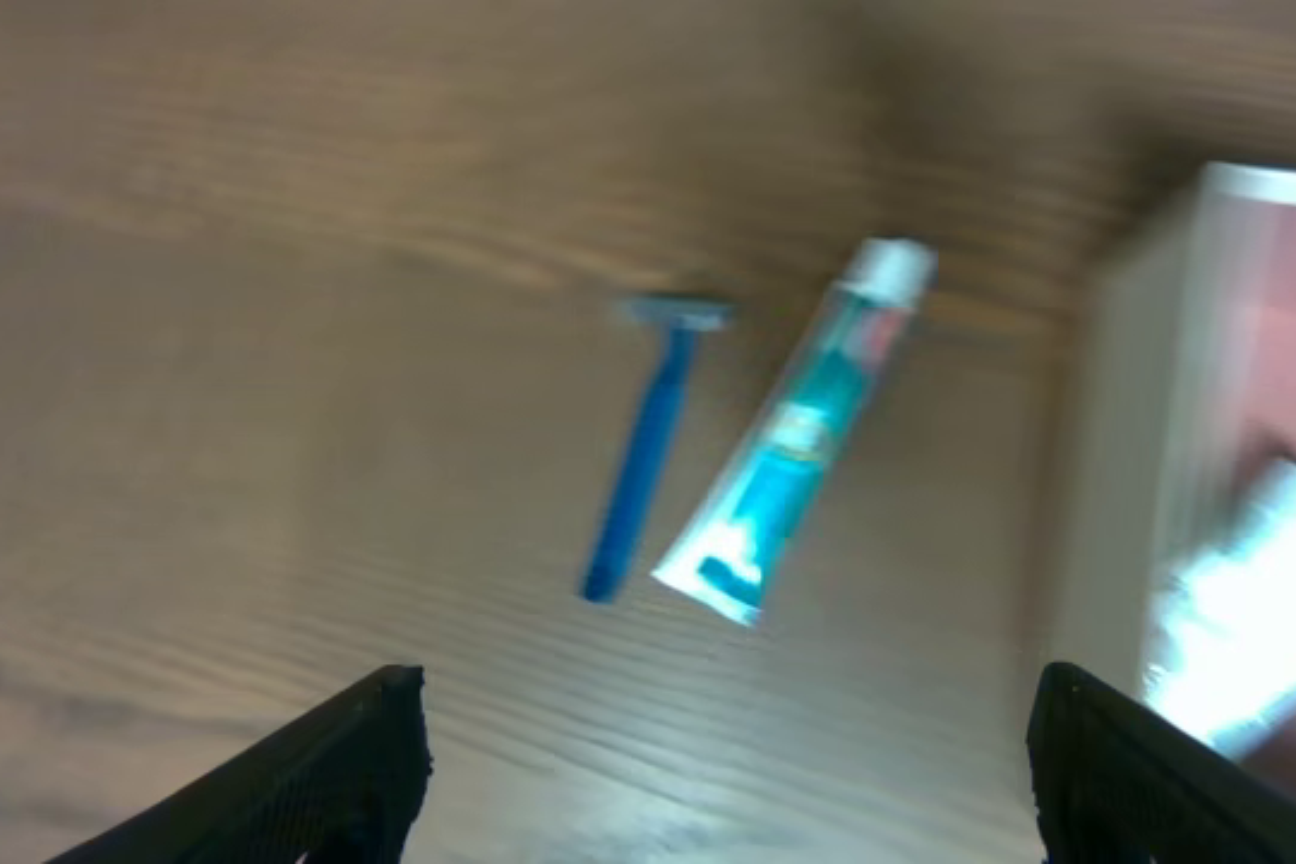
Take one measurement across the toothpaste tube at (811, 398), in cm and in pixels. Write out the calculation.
Physical size ≈ 14.5 cm
Edges: (701, 602), (896, 241)
Apparent size = sqrt((896 - 701)^2 + (602 - 241)^2) = 410 px
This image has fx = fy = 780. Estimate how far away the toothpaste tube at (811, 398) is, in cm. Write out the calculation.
Depth = focal length * physical size / apparent size = 780 * 14.5 / 410 = 27.6 cm
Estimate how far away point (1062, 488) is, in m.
0.28
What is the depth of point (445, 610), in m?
0.29
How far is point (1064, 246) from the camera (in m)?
0.29
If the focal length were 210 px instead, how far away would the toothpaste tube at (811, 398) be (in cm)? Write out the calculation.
Depth = focal length * physical size / apparent size = 210 * 14.5 / 410 = 7.4 cm
